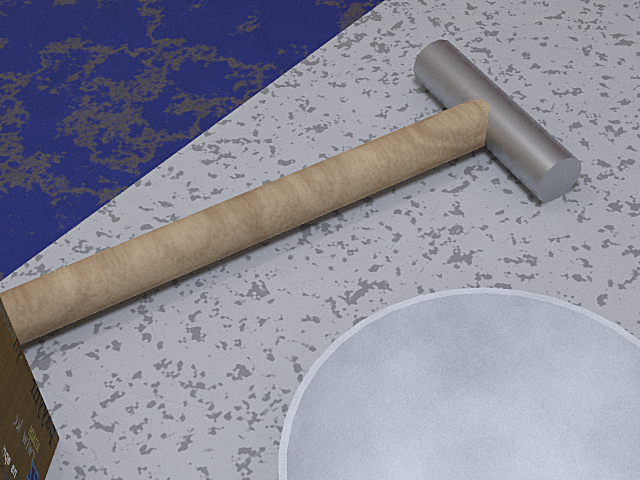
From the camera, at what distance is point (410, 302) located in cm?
41.8

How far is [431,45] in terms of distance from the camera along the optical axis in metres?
0.557

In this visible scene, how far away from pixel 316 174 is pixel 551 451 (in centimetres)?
17.0

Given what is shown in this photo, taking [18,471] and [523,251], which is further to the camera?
[523,251]

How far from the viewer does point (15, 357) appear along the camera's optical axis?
1.240ft

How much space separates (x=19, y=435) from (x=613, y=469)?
8.91 inches

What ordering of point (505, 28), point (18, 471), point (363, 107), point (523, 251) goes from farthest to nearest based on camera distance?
point (505, 28) → point (363, 107) → point (523, 251) → point (18, 471)

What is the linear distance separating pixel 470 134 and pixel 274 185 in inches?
4.10

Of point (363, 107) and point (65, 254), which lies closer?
point (65, 254)

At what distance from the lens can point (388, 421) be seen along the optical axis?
1.367ft

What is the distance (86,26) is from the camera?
1.907 metres

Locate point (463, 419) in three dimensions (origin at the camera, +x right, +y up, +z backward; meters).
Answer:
(0.059, -0.073, -0.423)

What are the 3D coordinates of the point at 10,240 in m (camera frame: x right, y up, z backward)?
(-0.462, -0.001, -1.547)

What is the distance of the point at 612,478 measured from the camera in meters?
0.397

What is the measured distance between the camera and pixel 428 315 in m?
0.421

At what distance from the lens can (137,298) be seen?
18.87 inches

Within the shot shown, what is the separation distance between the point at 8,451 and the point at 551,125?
322 millimetres

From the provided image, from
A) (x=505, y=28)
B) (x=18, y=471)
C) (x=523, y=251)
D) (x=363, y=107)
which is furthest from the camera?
(x=505, y=28)

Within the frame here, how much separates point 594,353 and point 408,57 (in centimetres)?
24.2

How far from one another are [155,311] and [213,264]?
0.037 metres

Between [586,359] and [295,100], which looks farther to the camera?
[295,100]

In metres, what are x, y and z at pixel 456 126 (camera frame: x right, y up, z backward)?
(0.068, 0.056, -0.515)

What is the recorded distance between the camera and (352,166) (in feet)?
1.633
